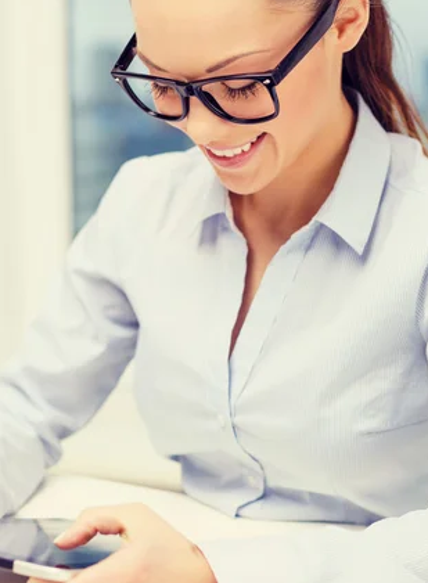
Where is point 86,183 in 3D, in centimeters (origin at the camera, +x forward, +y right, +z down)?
(289, -34, -29)

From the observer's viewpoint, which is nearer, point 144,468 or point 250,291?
point 250,291

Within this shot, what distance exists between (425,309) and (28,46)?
189cm

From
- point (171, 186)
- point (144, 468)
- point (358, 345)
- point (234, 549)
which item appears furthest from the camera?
point (144, 468)

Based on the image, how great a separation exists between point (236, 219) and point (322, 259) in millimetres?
152

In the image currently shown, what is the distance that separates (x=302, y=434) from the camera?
116 cm

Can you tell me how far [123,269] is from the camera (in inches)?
51.9

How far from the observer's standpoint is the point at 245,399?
117 cm

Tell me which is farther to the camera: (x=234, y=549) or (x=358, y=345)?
(x=358, y=345)

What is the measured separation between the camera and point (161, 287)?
1.27 metres

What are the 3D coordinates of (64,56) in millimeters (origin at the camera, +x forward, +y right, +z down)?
(2754, -377, -594)

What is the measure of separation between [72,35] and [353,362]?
1876 mm

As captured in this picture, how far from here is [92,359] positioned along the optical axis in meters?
1.35

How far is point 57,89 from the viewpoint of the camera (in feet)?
9.05

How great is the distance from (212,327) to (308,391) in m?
0.14

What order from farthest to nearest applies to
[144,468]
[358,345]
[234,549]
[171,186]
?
[144,468], [171,186], [358,345], [234,549]

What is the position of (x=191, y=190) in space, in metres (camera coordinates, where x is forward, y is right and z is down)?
(1.33, -0.03, -0.12)

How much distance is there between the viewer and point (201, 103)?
1.04m

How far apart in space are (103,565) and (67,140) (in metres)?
2.05

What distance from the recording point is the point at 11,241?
2777 millimetres

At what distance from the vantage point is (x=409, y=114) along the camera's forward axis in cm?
131

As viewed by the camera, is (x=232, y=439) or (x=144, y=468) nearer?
(x=232, y=439)

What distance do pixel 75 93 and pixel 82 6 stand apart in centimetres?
22
